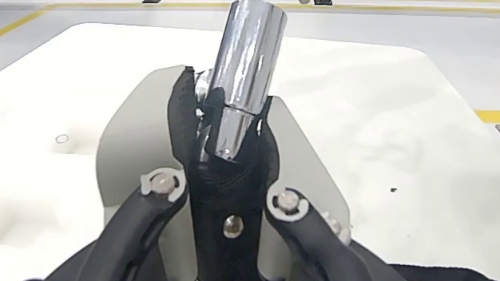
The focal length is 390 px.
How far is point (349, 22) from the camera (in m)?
2.686
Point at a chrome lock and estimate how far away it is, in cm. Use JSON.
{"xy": [244, 69], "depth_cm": 11.7}
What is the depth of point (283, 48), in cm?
60.2
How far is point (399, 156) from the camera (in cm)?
36.2
